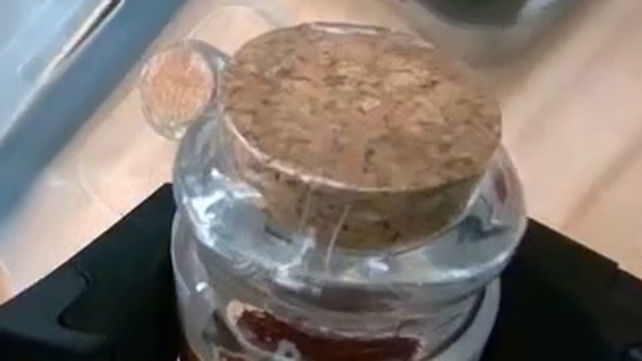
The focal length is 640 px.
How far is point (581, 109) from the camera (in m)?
0.253
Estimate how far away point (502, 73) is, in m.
0.266
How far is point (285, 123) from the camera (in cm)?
6.9
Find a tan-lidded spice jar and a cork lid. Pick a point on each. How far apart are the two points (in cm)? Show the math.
Tan-lidded spice jar: at (348, 231), depth ≈ 6.4 cm
Cork lid: at (358, 115), depth ≈ 7.0 cm
Offset in the image plane ≈ 1.2 cm
Depth offset = 7.0 - 6.4 = 0.6 cm
Distance = √(offset in the image plane² + depth offset²) = √(1.2² + 0.6²) = 1.3 cm
